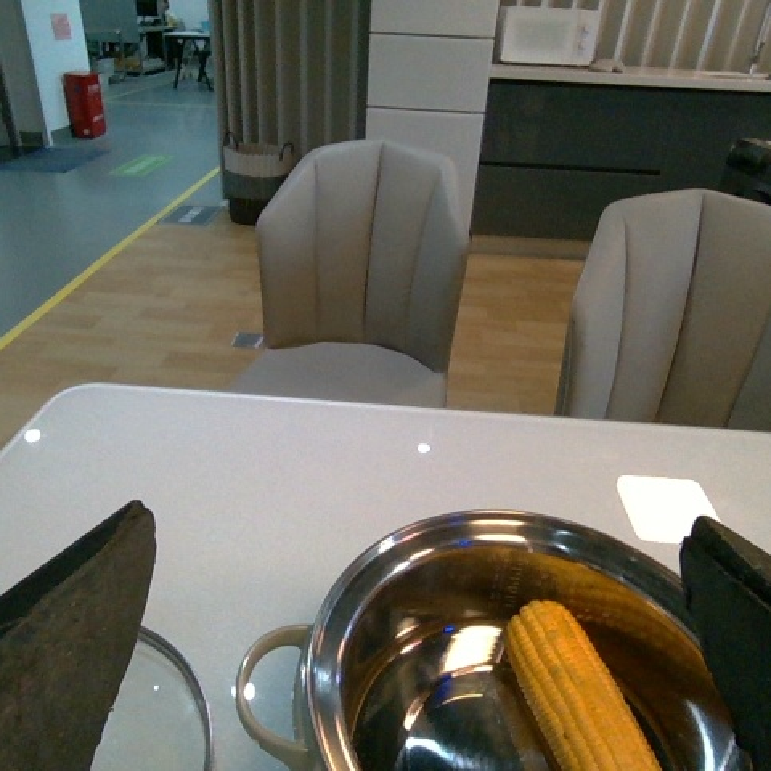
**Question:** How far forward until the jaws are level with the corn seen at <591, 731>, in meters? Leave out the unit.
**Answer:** 0.128

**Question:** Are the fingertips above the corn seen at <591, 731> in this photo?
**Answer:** yes

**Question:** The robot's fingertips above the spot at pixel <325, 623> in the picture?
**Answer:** yes

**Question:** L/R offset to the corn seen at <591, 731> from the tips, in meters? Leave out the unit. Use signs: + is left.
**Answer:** -0.117

